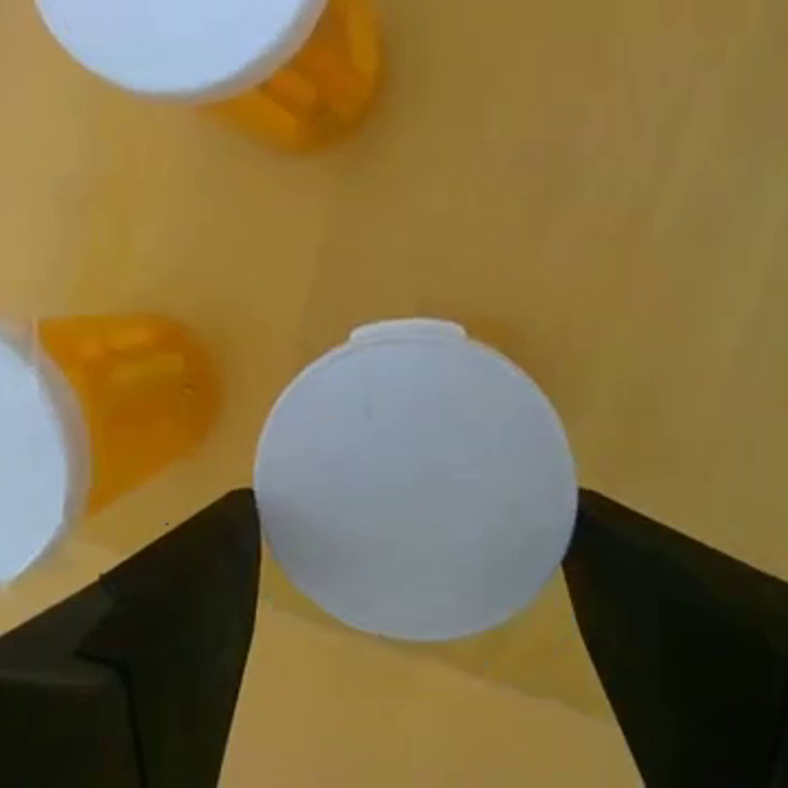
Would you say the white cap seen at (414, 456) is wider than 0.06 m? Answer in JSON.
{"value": false}

